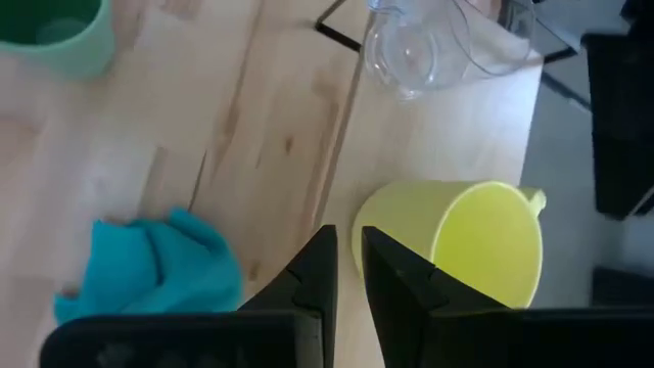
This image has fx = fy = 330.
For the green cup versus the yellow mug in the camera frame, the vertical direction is up.
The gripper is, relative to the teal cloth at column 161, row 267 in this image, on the right.
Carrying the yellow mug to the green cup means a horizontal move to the left in the frame.
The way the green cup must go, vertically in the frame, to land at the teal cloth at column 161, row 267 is down.
